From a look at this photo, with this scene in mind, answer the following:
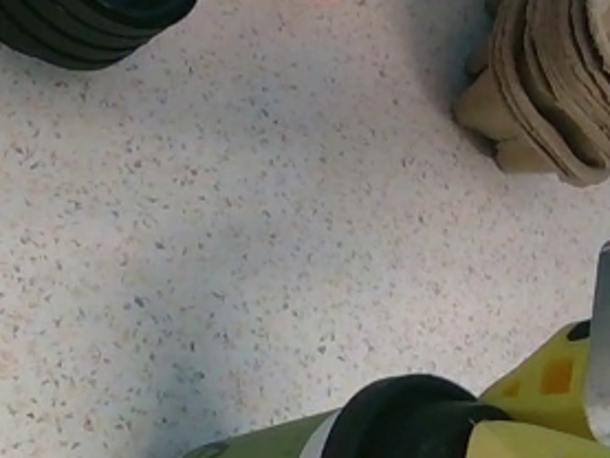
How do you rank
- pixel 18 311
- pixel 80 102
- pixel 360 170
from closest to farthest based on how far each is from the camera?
pixel 18 311
pixel 80 102
pixel 360 170

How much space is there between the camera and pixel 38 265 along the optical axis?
0.31m

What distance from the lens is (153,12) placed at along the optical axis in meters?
0.31

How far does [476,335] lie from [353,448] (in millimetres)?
258

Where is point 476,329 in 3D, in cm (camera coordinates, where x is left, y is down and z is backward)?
(-8.9, 5.2, -48.0)

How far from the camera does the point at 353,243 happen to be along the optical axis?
431mm

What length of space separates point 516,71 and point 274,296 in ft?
0.63

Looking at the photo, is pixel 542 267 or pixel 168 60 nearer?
pixel 168 60

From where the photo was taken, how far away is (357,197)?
442 mm

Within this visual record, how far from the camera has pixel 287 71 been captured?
1.422ft

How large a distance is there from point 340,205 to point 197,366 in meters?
0.12

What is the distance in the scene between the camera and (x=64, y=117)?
13.09 inches

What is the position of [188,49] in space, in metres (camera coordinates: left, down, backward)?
(0.054, -0.083, -0.390)

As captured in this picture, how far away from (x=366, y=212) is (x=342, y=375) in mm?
87

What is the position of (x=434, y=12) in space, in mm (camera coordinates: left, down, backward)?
(-80, -136, -544)

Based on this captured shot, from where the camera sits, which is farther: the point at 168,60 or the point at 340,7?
the point at 340,7

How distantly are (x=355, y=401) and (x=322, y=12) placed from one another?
0.910 ft

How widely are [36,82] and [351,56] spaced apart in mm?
200

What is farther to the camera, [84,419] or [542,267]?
[542,267]

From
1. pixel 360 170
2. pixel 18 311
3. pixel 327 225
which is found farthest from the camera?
pixel 360 170

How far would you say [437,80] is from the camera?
0.52 m

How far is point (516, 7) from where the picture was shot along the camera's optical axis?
0.49 meters

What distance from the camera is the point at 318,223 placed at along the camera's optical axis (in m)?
0.42
